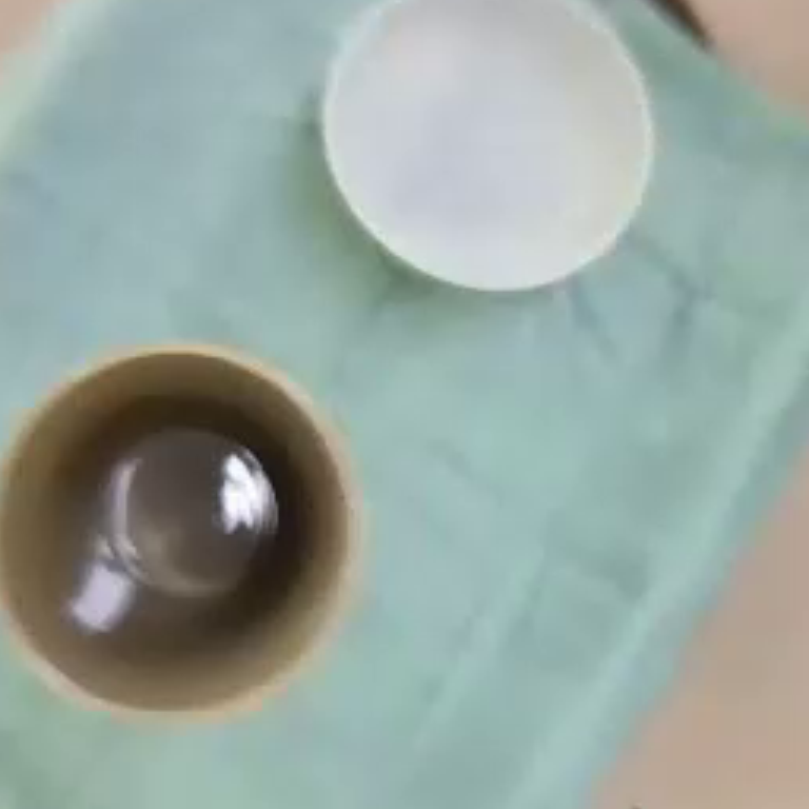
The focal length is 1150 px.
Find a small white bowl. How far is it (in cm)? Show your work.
Position in the image: (488, 115)
Edges: (323, 132), (652, 132)
Span in pixels = 652 - 323 = 329 px
True span ≈ 11.6 cm
Distance from the camera = focal length * true span / span in pixels = 1150 * 11.6 / 329 = 40.5 cm
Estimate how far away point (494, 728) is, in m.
0.428
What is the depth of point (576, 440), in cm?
43.3
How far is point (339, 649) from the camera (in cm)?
42.6
